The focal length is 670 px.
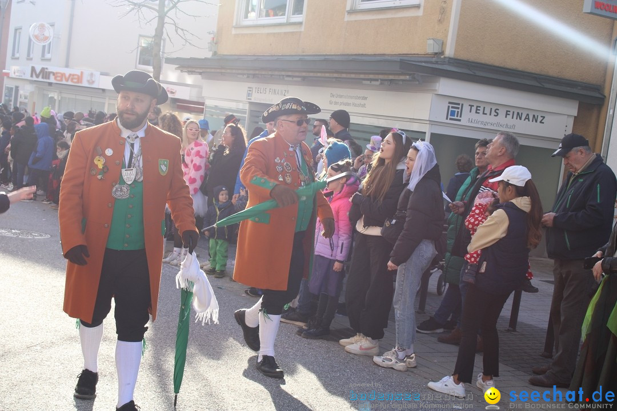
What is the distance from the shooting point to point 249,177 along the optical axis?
504 cm

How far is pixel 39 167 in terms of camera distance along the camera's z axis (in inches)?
567

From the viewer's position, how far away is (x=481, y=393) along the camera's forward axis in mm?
5332

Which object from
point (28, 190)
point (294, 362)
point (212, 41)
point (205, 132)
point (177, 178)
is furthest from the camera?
point (212, 41)

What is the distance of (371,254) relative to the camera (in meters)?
6.05

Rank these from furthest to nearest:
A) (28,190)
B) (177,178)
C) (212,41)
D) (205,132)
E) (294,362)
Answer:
1. (212,41)
2. (205,132)
3. (294,362)
4. (177,178)
5. (28,190)

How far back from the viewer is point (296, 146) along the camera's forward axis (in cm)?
548

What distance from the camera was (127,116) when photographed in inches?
165

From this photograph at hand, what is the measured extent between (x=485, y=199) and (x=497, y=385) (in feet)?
5.19

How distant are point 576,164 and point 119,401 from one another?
4.21m

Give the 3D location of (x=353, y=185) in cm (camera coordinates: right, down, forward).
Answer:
(45, -20, 675)

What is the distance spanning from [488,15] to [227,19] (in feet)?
28.2

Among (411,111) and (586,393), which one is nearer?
(586,393)

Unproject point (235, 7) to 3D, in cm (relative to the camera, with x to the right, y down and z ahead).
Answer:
(-201, -547, 1853)

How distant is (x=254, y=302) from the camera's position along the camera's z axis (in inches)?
295

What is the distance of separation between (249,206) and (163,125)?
3.79 meters

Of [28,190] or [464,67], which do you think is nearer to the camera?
[28,190]

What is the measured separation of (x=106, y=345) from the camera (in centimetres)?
537

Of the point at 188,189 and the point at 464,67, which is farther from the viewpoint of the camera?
the point at 464,67

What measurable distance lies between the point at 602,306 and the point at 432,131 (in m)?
7.45

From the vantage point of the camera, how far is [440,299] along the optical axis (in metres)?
9.12

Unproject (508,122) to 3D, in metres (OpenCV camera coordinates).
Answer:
(3.76, -1.56, 12.62)

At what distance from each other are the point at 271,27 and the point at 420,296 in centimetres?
1079
